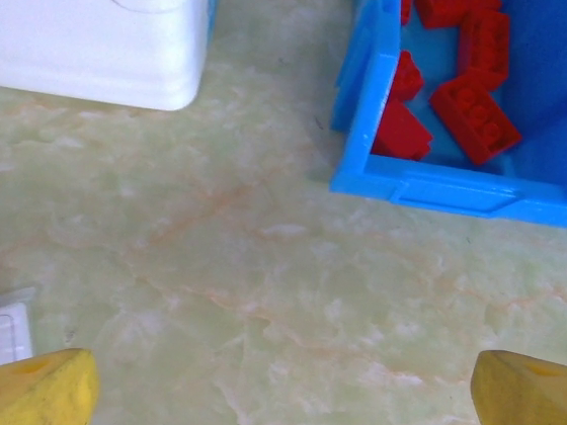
Taking the spot at (357, 420) as the reference, the spot at (209, 89) is farther away by 2.5 in.
Taking the spot at (113, 222) as the reference, the spot at (435, 146) is farther away by 1.8 in.
The distance between the lens and the table at (259, 262) is 10.3 in.
The spot at (92, 70) sits 9.5 in from the camera.
The estimated depth of the spot at (3, 303) from the camera is 9.2 in.
The spot at (198, 342) has a depth from the camera of 9.4 in.
